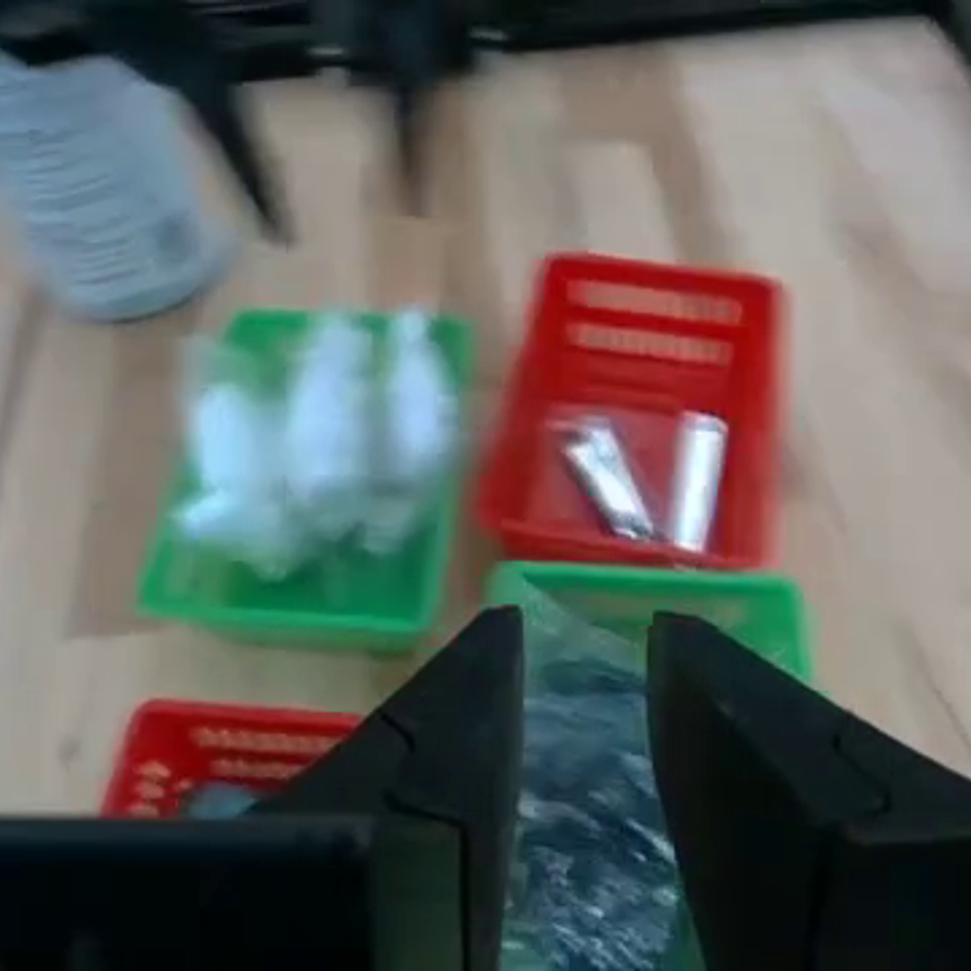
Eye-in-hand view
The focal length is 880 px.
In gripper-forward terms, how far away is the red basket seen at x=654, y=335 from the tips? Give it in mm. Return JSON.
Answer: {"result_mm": 337}
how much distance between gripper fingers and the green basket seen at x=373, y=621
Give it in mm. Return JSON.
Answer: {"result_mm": 217}
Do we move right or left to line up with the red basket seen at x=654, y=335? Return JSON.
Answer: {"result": "right"}
